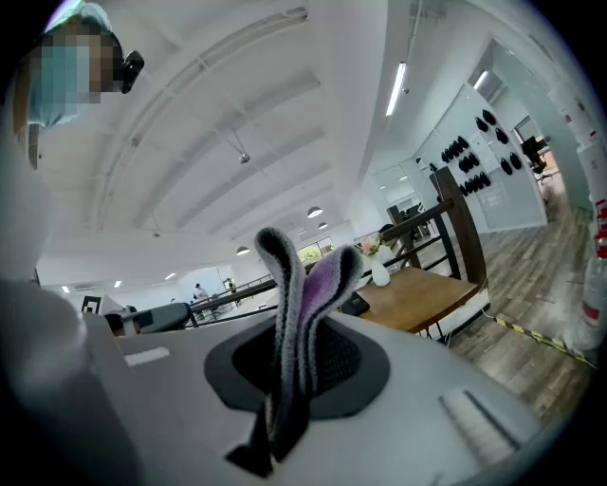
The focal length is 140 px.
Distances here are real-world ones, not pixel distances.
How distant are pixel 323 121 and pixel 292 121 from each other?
0.831m

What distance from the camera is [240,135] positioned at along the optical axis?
2.595m

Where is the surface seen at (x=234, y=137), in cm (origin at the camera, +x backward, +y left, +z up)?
(-257.8, 146.4, 228.9)

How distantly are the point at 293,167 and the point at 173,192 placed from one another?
3.670m

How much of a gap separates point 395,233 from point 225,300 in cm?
177.6

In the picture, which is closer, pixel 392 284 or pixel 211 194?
pixel 392 284

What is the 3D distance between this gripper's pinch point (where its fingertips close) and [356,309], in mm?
686

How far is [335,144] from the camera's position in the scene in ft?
10.486

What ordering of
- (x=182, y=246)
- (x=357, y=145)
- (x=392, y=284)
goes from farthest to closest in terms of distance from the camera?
(x=182, y=246) > (x=357, y=145) > (x=392, y=284)

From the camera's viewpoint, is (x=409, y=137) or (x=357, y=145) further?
(x=409, y=137)

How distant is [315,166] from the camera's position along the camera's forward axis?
15.169 feet

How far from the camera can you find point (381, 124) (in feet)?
4.849

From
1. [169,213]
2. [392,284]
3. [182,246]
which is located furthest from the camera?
[182,246]

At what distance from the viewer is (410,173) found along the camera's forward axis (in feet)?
11.278

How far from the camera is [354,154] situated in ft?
8.114

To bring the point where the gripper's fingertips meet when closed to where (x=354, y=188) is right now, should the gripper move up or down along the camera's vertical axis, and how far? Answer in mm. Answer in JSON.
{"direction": "up", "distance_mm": 1495}

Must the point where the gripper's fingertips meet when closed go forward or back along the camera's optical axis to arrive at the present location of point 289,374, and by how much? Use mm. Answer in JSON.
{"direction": "back", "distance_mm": 41}

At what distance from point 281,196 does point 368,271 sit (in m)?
4.988

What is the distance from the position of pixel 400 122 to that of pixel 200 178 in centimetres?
559.9

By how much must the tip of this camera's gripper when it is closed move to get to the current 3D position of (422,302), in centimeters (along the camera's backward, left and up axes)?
(-40.9, -56.3, -22.7)

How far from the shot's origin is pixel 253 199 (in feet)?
16.732

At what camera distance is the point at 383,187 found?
3800 millimetres

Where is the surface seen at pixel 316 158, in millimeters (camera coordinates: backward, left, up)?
(-4247, -478, 2696)

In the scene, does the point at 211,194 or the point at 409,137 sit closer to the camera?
the point at 409,137

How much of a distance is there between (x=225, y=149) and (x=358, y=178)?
323.0 centimetres

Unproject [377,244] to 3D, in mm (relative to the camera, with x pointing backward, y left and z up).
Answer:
(-824, -472, -19)

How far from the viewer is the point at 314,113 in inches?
107.90
